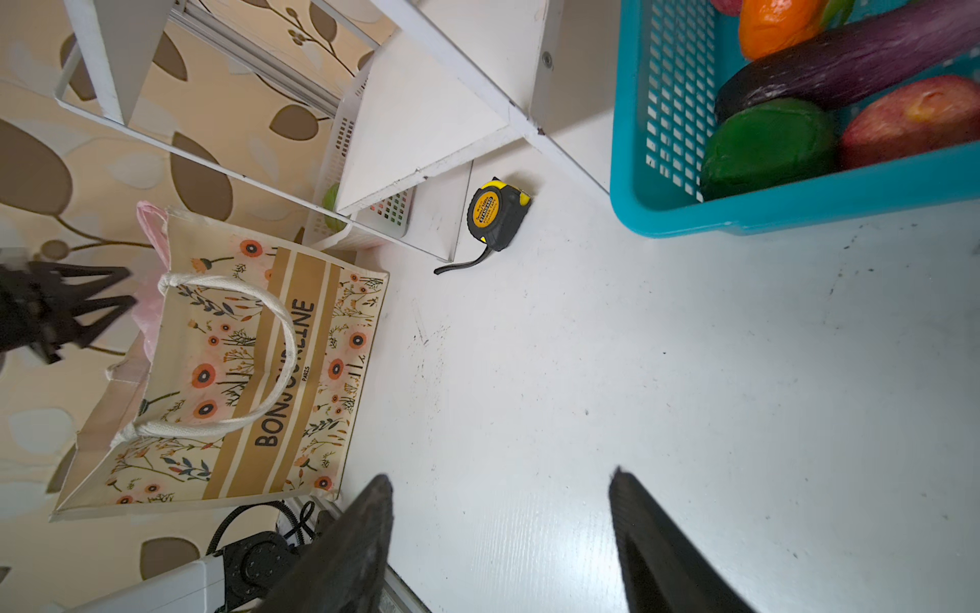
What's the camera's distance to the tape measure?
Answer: About 0.387 m.
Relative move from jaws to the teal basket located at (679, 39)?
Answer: Shift 0.127 m to the right, 0.131 m up and 0.229 m forward.
